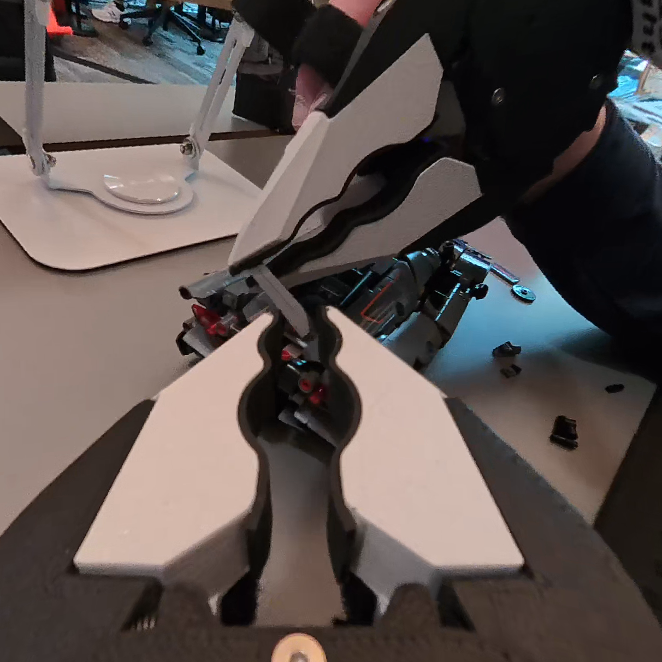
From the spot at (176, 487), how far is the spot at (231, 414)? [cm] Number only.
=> 2.0
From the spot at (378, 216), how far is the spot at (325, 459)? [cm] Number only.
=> 13.0
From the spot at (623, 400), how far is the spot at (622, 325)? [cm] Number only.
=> 5.9
